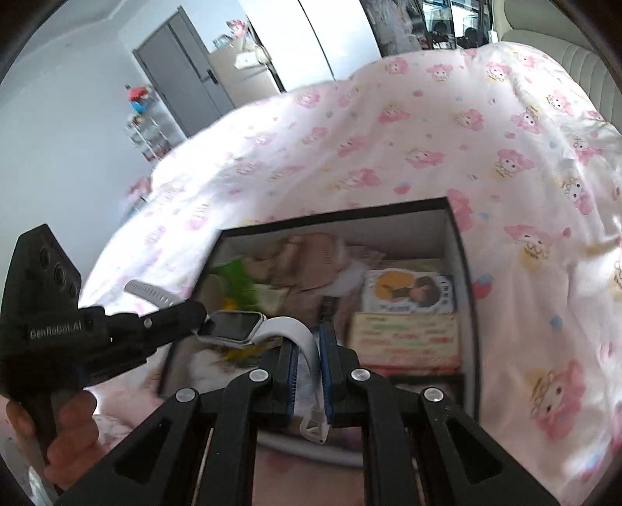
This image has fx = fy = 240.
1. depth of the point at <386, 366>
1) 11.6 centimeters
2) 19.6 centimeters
2)
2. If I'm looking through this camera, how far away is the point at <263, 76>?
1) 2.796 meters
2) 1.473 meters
2)
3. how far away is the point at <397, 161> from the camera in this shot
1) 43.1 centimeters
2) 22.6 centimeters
1)
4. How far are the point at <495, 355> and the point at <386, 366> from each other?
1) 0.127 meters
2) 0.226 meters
1)
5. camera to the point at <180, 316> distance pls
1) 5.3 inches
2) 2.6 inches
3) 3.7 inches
1)
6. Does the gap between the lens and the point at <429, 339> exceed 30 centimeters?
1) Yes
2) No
2)
